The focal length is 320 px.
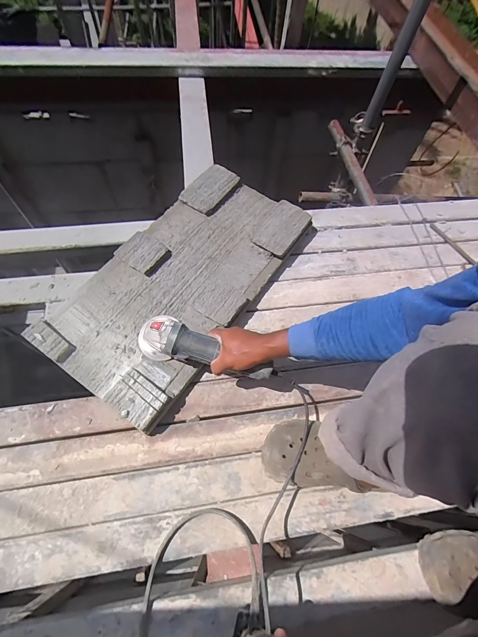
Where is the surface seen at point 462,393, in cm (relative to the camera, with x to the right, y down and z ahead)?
(14.0, 4.7, 19.8)

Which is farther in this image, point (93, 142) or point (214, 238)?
point (93, 142)

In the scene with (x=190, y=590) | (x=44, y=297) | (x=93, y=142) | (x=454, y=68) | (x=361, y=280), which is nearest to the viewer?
(x=190, y=590)

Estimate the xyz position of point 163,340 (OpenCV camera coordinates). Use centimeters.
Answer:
(-14.6, 4.3, 61.2)

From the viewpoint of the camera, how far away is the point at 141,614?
1.688 ft

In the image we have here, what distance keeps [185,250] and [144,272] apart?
0.129m

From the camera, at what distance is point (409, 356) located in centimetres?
25.3

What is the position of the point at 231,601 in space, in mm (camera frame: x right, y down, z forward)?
(-12, 483, 531)

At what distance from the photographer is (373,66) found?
4.640 ft

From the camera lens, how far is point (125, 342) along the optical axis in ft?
2.299

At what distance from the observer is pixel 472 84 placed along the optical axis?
122.2 centimetres

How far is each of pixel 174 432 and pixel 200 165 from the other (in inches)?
34.41

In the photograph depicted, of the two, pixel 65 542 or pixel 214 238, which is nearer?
pixel 65 542

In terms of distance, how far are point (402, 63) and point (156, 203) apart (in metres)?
1.424

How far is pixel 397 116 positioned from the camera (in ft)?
5.562

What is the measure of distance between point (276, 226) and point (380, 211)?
0.359 meters

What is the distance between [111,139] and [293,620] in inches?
81.31

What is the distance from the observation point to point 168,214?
880 mm

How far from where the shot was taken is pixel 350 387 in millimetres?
722

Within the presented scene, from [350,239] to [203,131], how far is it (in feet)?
2.255

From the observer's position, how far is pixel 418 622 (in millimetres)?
862

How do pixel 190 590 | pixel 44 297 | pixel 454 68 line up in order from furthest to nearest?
pixel 454 68 → pixel 44 297 → pixel 190 590

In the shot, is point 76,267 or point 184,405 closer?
point 184,405
